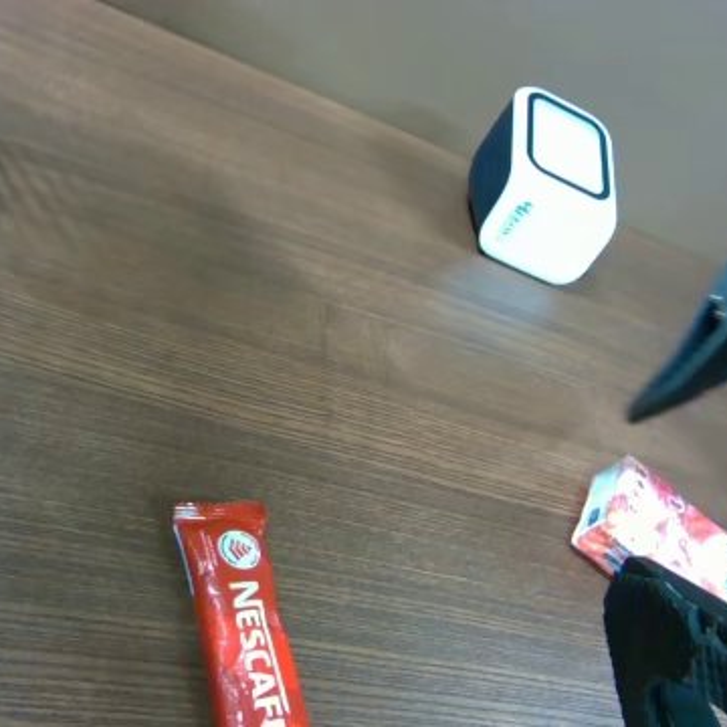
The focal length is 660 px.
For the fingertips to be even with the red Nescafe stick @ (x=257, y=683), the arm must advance 2.3 in.
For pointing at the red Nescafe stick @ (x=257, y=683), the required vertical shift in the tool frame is down.
